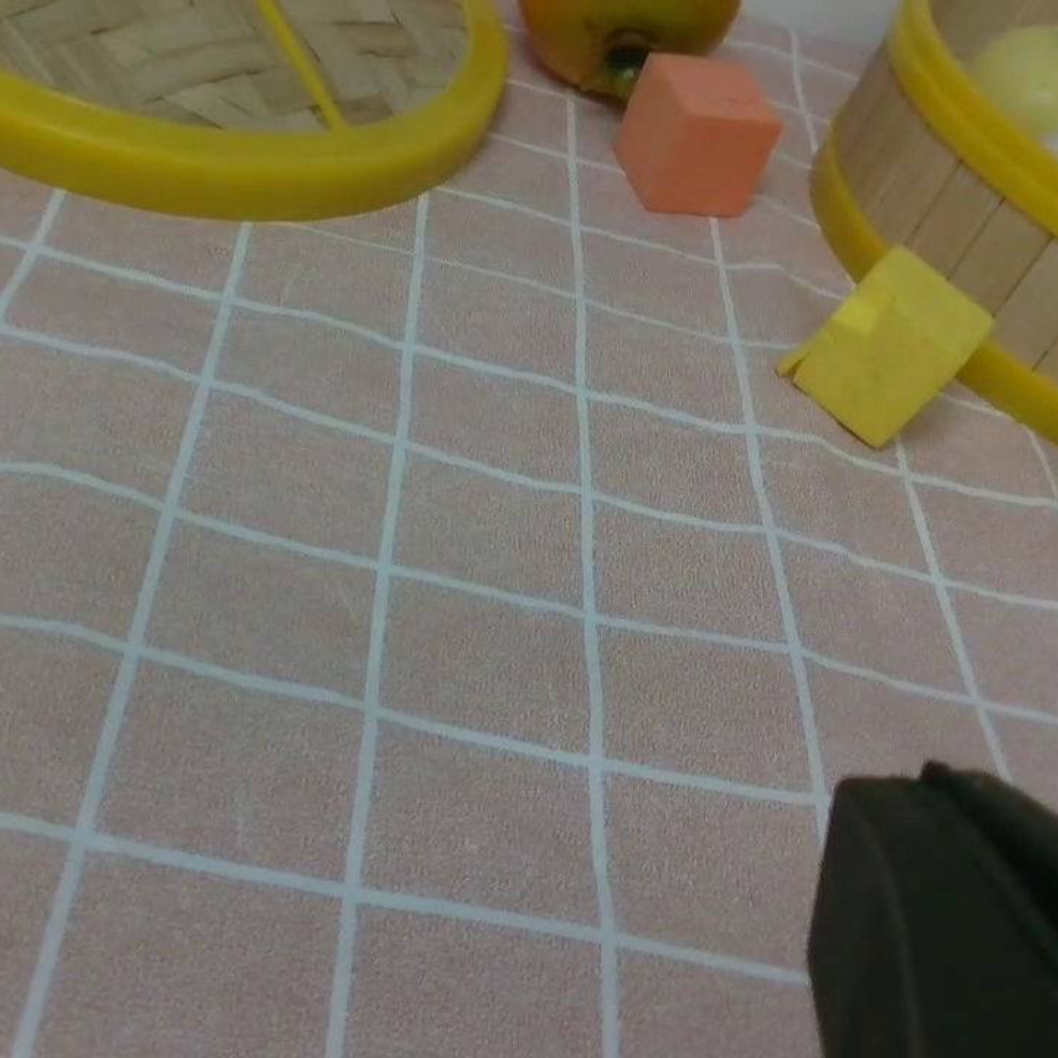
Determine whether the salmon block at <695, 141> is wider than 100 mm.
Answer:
no
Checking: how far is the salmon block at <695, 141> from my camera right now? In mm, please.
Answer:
406
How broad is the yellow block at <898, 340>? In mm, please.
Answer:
47
